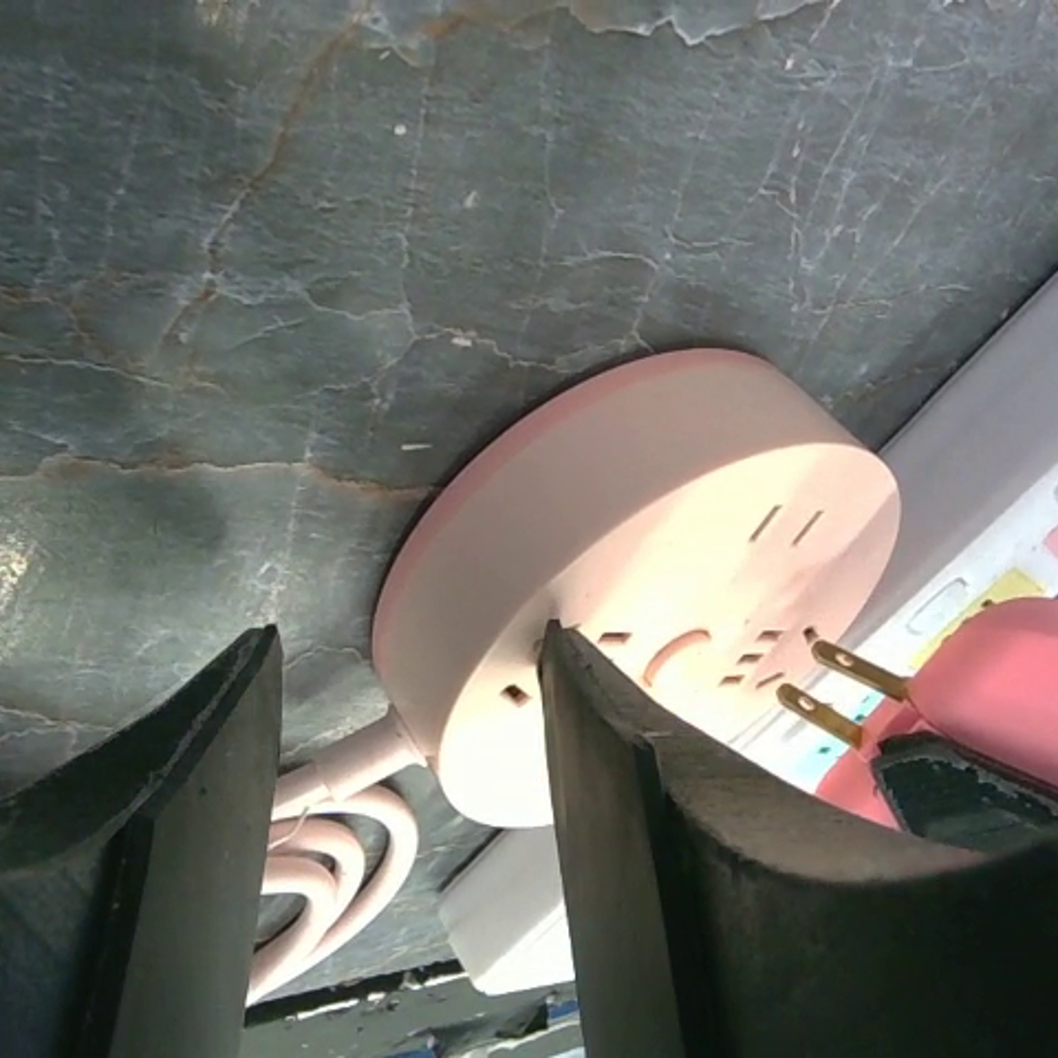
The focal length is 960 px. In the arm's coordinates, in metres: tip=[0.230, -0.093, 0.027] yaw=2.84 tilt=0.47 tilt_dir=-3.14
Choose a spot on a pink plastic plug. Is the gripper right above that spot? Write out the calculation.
Pink plastic plug: pixel (1043, 688)
Going straight down, the gripper lands at: (356, 559)
Offset right in the picture ≈ 0.084 m
Offset up in the picture ≈ 0.000 m
Picture right, in the arm's axes = (cos(yaw), sin(yaw)) = (cos(2.84), sin(2.84)) = (-0.955, 0.297)
Picture up, in the arm's axes = (-sin(yaw), cos(yaw)) = (-0.297, -0.955)
Move = offset right × picture right + offset up × picture up = 0.084 × (-0.955, 0.297) + 0.000 × (-0.297, -0.955) = (-0.080, 0.025) m
Target = tip + move = (0.230, -0.093) + (-0.080, 0.025) = (0.150, -0.068) m
Length of the move = √((-0.080)² + 0.025²) = 0.084 m
Lined up (within 0.02 m)? 0.084 ≥ 0.02, so no
